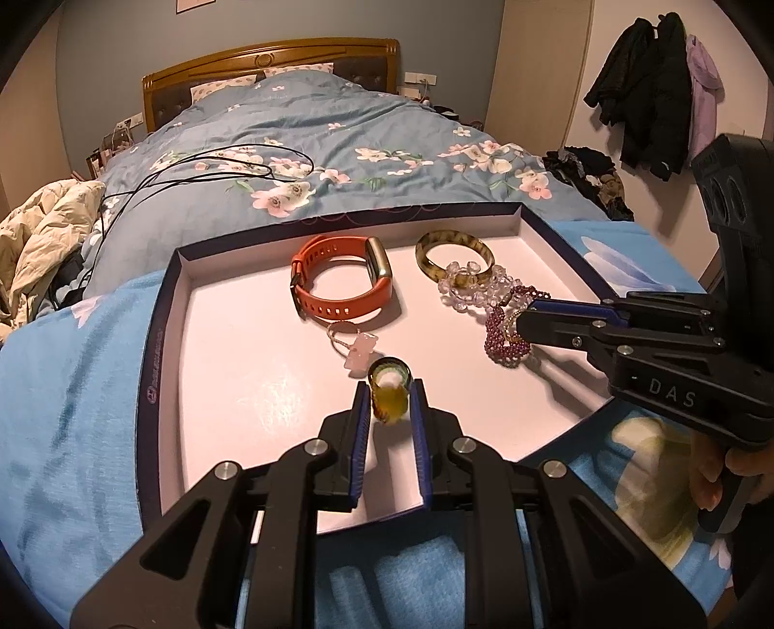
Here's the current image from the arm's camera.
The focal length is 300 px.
Query: Set the gripper width for the orange watch: how wide is it?
A. 0.060 m
B. 0.087 m
C. 0.029 m
D. 0.042 m
Result: A
